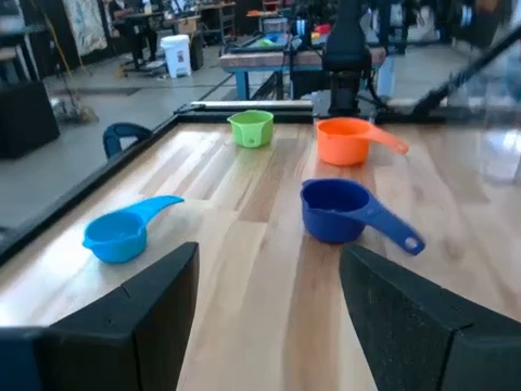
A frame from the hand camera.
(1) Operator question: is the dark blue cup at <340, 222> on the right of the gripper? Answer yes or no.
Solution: yes
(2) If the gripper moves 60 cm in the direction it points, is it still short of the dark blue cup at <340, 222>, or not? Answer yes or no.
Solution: no
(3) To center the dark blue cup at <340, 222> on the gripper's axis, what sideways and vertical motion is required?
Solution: right 9.0 cm; down 9.1 cm
